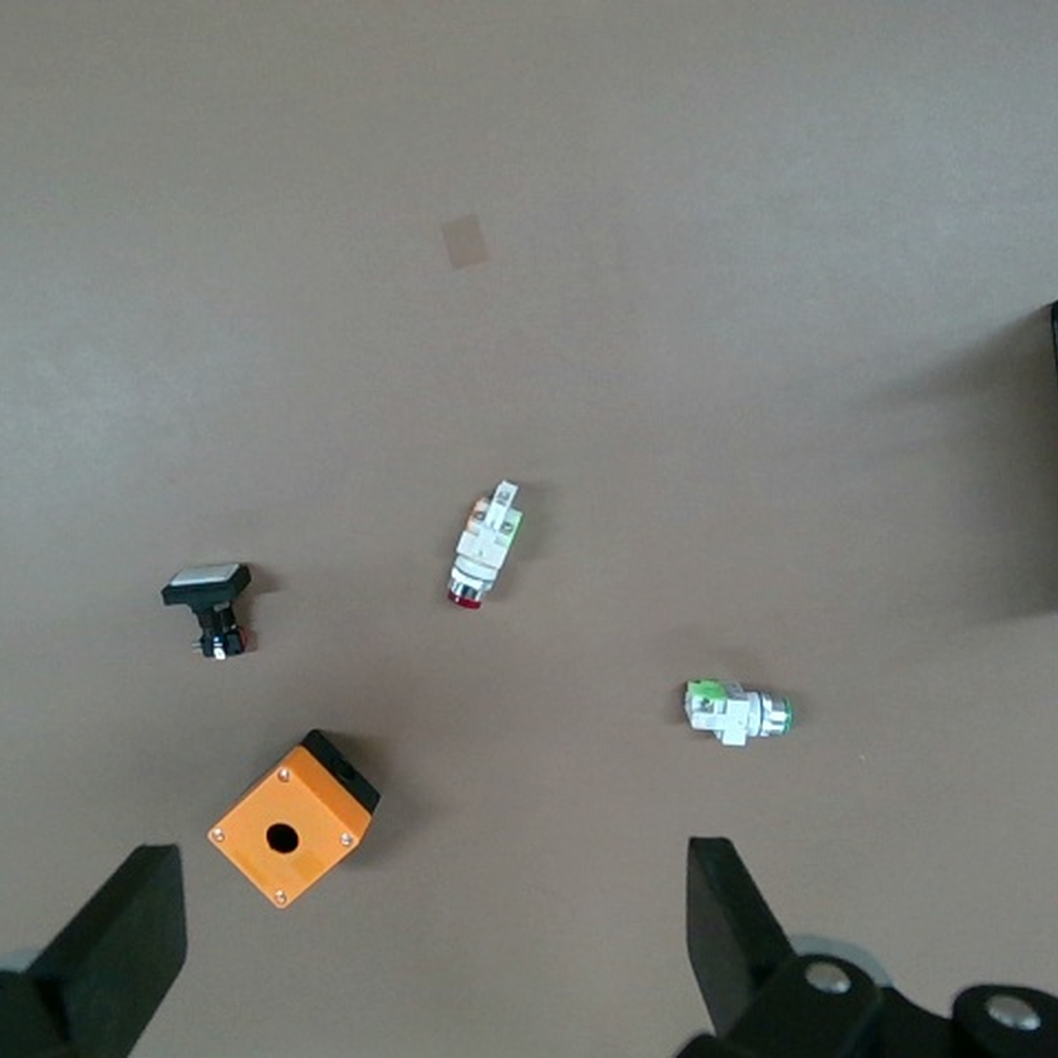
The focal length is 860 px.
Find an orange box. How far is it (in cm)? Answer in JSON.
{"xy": [303, 816], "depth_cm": 55.0}
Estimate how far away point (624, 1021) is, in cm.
62.3
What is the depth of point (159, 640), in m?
0.61
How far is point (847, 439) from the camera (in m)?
0.53
